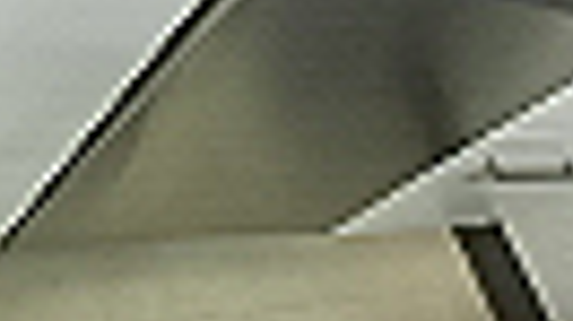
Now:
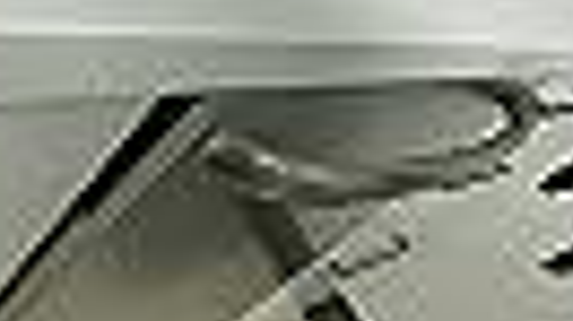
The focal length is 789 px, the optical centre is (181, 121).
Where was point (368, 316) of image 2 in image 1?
[523, 248]
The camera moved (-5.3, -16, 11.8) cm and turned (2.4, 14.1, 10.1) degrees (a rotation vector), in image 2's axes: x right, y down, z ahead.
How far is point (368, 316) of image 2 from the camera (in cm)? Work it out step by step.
Match in image 1: (523, 248)
Lens distortion: small
Corrected for the turn = (523, 248) rotated by (-2.4, -14.1, -10.1) degrees = (331, 230)
Disparity in y = 230 - 316 = -86 px
Pixels from centre = 230 - 121 = 109 px
Depth = (focal length * move down - pixels from centre * move ahead) / disparity = (789 * (-16) - 109 * 11.8) / (-86) = (-12624 - 1286.2) / (-86) = -13910.2 / (-86) = 161.7 cm
